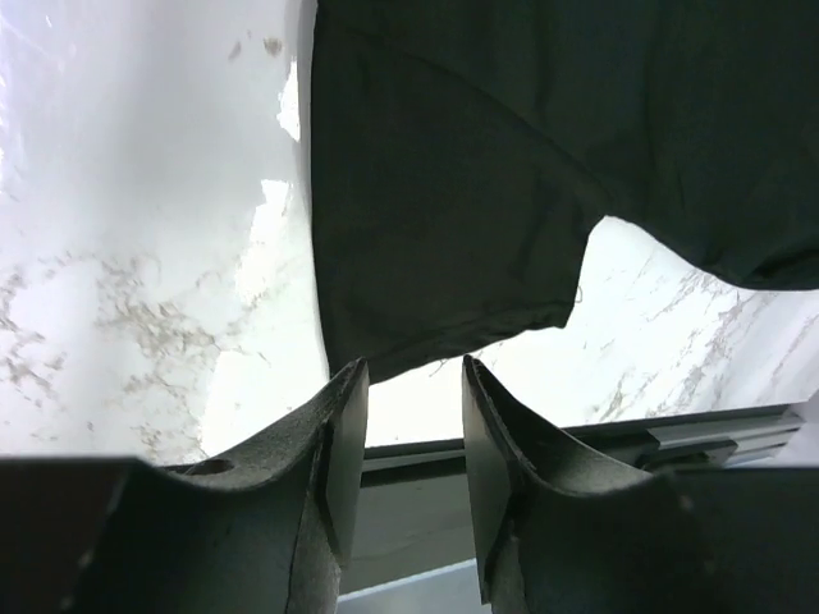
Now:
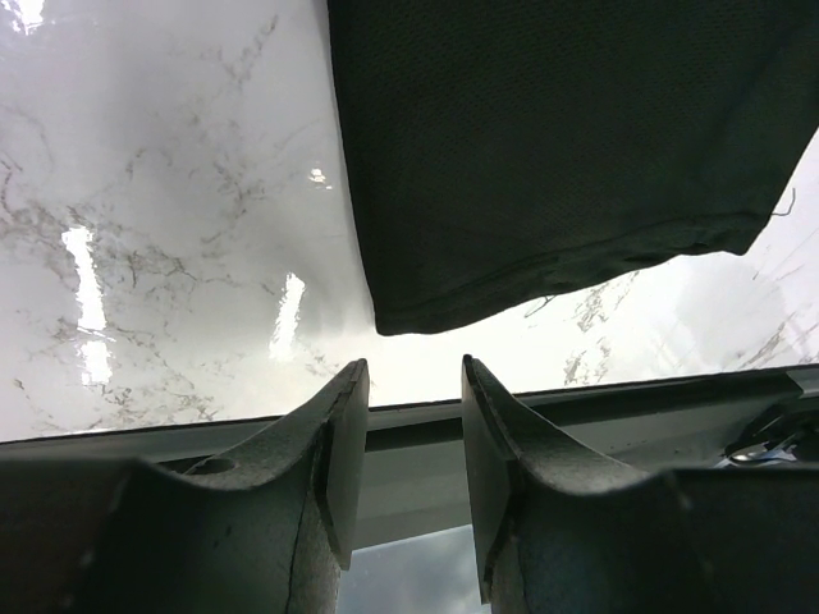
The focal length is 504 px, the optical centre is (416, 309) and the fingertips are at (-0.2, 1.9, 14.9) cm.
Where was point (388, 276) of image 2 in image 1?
[339, 344]
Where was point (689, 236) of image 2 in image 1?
[527, 317]
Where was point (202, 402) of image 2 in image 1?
[205, 444]
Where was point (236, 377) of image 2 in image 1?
[232, 423]
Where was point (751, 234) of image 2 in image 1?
[565, 315]
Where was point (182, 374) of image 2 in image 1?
[197, 419]
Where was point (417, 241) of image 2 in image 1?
[357, 323]
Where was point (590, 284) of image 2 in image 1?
[469, 351]
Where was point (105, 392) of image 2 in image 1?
[143, 433]
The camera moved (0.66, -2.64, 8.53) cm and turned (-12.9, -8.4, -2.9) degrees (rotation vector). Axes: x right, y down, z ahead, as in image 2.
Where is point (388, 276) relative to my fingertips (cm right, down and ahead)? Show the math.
Match in image 1: (339, 344)
Lens distortion: small
Without the rotation = (339, 344) rotated by (12.9, 8.4, 2.9) degrees = (415, 228)
Disparity in y = 228 − 276 = -48 px
Pixels from centre = 228 − 309 = -81 px
Depth = (focal length × move down − pixels from centre × move ahead) ÷ disparity = (504 × (-2.64) − (-81) × 8.53) ÷ (-48) = (-1330.56 − (-690.93)) ÷ (-48) = -639.63 ÷ (-48) = 13.3 cm
Right of the camera = (x − centre x) × depth ÷ focal length = (388 − 416) × 13.3 ÷ 504 = -0.7 cm
Down from the camera = (y − centre y) × depth ÷ focal length = (276 − 309) × 13.3 ÷ 504 = -0.9 cm
Offset = (right, down, depth) − fingertips = (-0.7, -0.9, 13.3) − (-0.2, 1.9, 14.9) = (-0.5, -2.8, -1.6) cm
Between the fingers? no
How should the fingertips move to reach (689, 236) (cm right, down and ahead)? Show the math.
Match in image 1: (527, 317)
Lens distortion: small
Without the rotation = (527, 317) rotated by (12.9, 8.4, 2.9) degrees = (614, 208)
Disparity in x = 614 − 689 = -75 px
Pixels from centre = 614 − 416 = 198 px
Depth = (focal length × move right − pixels from centre × move ahead) ÷ disparity = (504 × 0.66 − 198 × 8.53) ÷ (-75) = (332.64 − 1688.94) ÷ (-75) = -1356.3 ÷ (-75) = 18.1 cm
Right of the camera = (x − centre x) × depth ÷ focal length = (689 − 416) × 18.1 ÷ 504 = 9.8 cm
Down from the camera = (y − centre y) × depth ÷ focal length = (236 − 309) × 18.1 ÷ 504 = -2.6 cm
Offset = (right, down, depth) − fingertips = (9.8, -2.6, 18.1) − (-0.2, 1.9, 14.9) = (10.0, -4.5, 3.2) cm
Between the fingers? no
